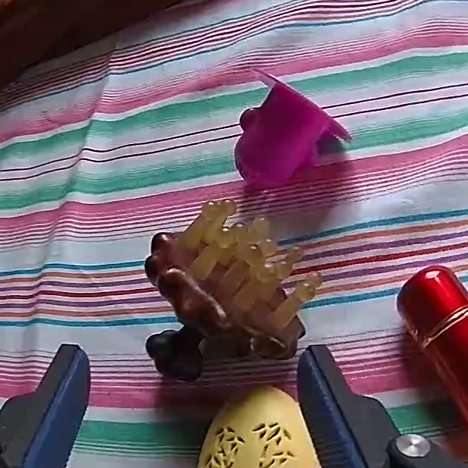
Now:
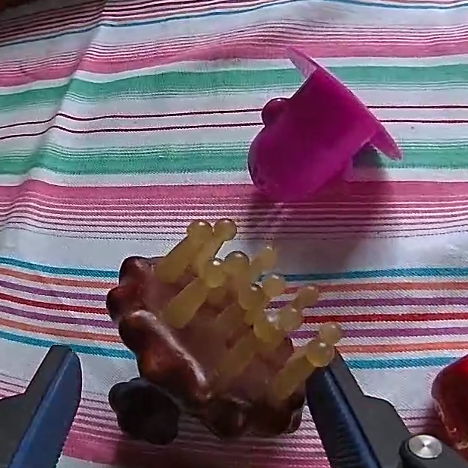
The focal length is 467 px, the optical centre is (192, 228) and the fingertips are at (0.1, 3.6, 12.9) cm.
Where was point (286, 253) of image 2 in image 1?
[275, 225]
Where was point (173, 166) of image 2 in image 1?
[181, 176]
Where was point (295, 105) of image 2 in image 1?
[263, 115]
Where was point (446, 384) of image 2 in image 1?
[405, 296]
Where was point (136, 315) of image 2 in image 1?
[170, 272]
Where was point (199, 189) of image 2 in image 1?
[203, 189]
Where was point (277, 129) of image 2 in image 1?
[252, 135]
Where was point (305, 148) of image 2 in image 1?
[276, 146]
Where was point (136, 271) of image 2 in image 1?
[164, 244]
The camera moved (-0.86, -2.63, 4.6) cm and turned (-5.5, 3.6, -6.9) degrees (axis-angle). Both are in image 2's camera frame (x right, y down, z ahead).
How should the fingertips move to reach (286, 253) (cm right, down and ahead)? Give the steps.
In image 1: (275, 225)
Lens distortion: small
Corrected for the turn = (275, 225) rotated by (5.5, -3.6, 6.9) degrees = (248, 189)
Disparity in y = 189 − 253 = -64 px
Pixels from centre = 189 − 228 = -39 px
Depth = (focal length × move down − pixels from centre × move ahead) ÷ disparity = (467 × (-2.63) − (-39) × 4.6) ÷ (-64) = (-1228.21 − (-179.4)) ÷ (-64) = -1048.81 ÷ (-64) = 16.4 cm
Right of the camera = (x − centre x) × depth ÷ focal length = (286 − 192) × 16.4 ÷ 467 = 3.3 cm
Down from the camera = (y − centre y) × depth ÷ focal length = (253 − 228) × 16.4 ÷ 467 = 0.9 cm
From the fingertips = (right, down, depth) − fingertips = (3.3, 0.9, 16.4) − (0.1, 3.6, 12.9) = (3.2, -2.7, 3.5) cm
Between the fingers? no
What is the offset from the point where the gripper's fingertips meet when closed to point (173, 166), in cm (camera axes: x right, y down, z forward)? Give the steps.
In image 1: (181, 176)
Lens distortion: small
Corrected for the turn = (181, 176) rotated by (5.5, -3.6, 6.9) degrees = (160, 127)
Disparity in y = 127 − 166 = -39 px
Pixels from centre = 127 − 228 = -101 px
Depth = (focal length × move down − pixels from centre × move ahead) ÷ disparity = (467 × (-2.63) − (-101) × 4.6) ÷ (-39) = (-1228.21 − (-464.6)) ÷ (-39) = -763.61 ÷ (-39) = 19.6 cm
Right of the camera = (x − centre x) × depth ÷ focal length = (173 − 192) × 19.6 ÷ 467 = -0.8 cm
Down from the camera = (y − centre y) × depth ÷ focal length = (166 − 228) × 19.6 ÷ 467 = -2.6 cm
From the fingertips = (right, down, depth) − fingertips = (-0.8, -2.6, 19.6) − (0.1, 3.6, 12.9) = (-0.9, -6.2, 6.7) cm
Between the fingers? no
